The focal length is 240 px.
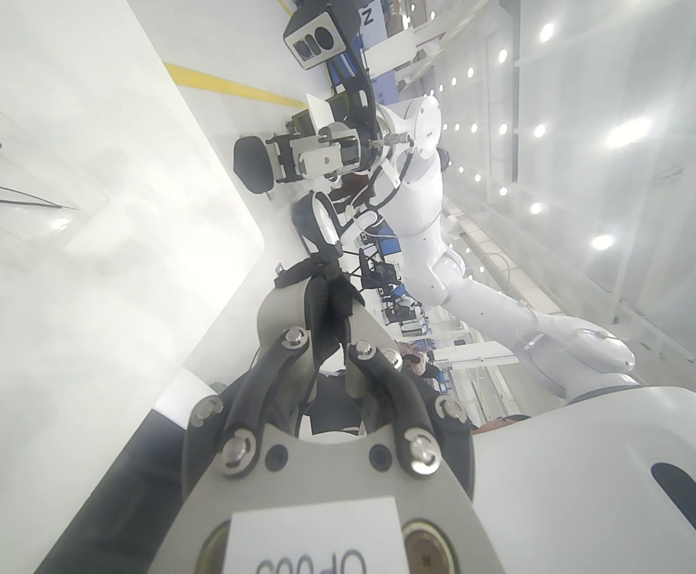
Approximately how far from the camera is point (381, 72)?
566.6 cm

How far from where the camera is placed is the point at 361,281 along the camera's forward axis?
166.64 inches

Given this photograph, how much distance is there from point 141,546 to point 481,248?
828.0 centimetres

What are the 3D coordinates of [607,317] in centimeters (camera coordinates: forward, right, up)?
(479.2, 539.0, -64.2)

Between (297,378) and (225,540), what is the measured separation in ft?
0.14

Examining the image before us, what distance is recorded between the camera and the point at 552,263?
5.69 m

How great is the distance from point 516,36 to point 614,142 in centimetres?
321.8

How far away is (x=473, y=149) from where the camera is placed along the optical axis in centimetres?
720.0

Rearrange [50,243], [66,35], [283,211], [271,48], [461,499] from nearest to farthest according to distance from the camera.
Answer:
[461,499]
[50,243]
[66,35]
[283,211]
[271,48]

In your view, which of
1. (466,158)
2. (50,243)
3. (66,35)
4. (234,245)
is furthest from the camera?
(466,158)

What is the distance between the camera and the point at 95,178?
30.1 centimetres

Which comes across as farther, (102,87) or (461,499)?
(102,87)

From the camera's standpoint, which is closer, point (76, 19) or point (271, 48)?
point (76, 19)

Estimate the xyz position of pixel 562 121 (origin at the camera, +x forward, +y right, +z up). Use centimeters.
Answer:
(457.0, 429.0, 308.5)

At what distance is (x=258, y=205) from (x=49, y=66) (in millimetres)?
1630

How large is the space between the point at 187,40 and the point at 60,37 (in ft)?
6.03

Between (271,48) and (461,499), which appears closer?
(461,499)

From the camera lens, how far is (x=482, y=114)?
6.80 metres

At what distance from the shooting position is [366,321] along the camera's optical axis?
0.358 feet

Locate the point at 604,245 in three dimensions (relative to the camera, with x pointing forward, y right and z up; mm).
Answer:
(4454, 4960, 731)

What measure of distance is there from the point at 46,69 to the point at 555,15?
725.6cm

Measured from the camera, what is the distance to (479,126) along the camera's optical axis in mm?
6955

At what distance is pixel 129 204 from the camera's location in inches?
13.13
